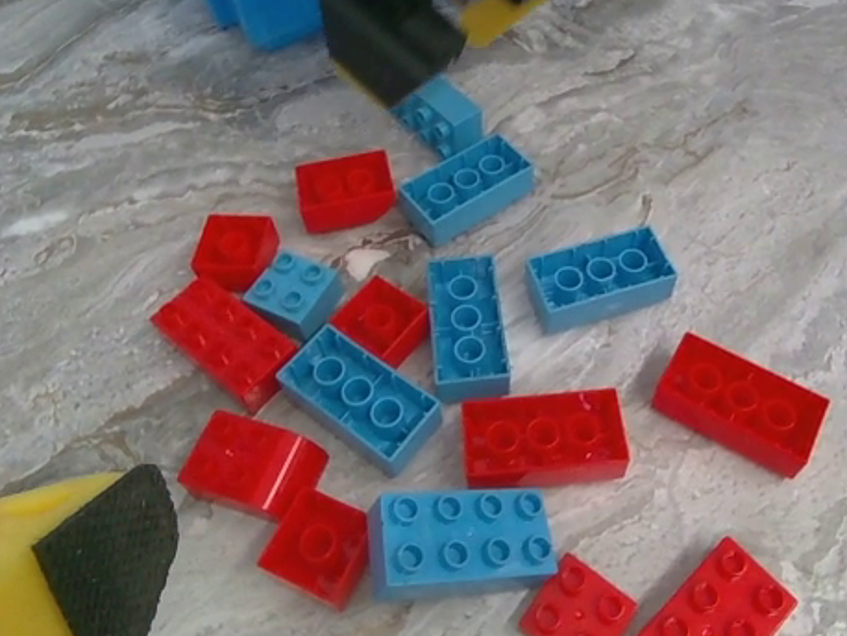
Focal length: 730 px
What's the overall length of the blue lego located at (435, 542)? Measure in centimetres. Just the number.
6
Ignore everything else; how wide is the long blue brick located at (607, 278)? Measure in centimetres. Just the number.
4
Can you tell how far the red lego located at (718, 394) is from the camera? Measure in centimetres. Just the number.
30
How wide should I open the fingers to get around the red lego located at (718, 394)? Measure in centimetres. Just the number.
4
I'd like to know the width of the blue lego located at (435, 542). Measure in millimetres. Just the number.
34
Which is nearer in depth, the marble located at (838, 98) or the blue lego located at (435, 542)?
blue lego
